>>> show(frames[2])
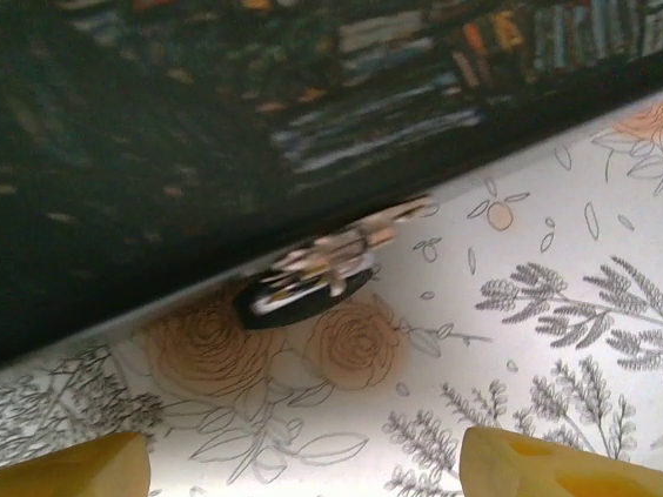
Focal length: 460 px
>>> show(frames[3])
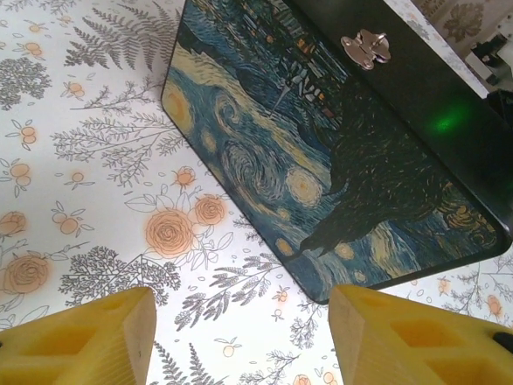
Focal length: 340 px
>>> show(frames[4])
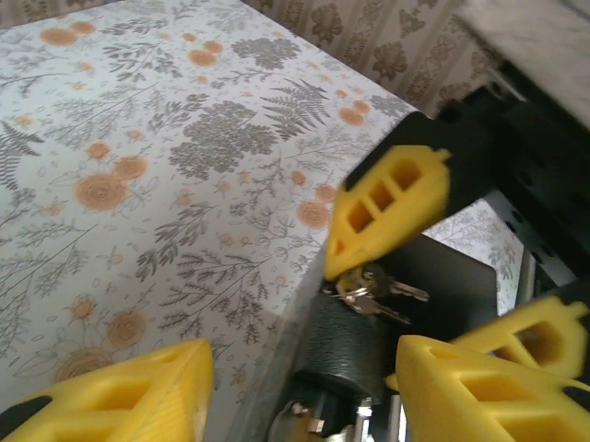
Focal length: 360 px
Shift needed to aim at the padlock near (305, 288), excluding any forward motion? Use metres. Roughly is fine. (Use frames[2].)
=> Shift it 0.00 meters to the left and 0.03 meters up.
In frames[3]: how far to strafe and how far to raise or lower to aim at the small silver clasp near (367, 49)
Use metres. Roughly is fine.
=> Jog 0.07 meters to the right and 0.05 meters up.
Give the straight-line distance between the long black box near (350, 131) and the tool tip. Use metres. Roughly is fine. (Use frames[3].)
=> 0.13 meters away.
